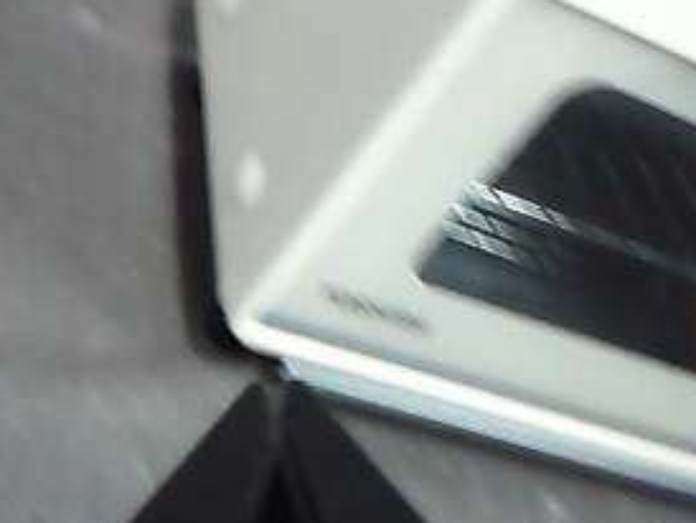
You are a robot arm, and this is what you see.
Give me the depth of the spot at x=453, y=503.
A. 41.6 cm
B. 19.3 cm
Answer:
A.
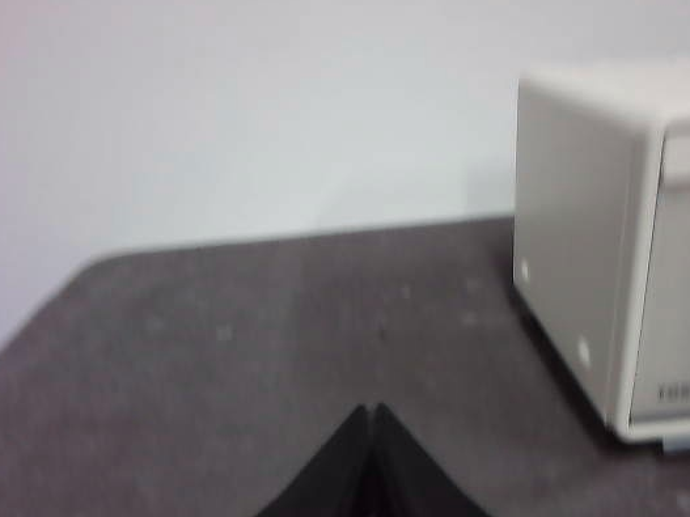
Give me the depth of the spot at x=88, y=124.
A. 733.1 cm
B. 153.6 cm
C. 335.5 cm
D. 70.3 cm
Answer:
D.
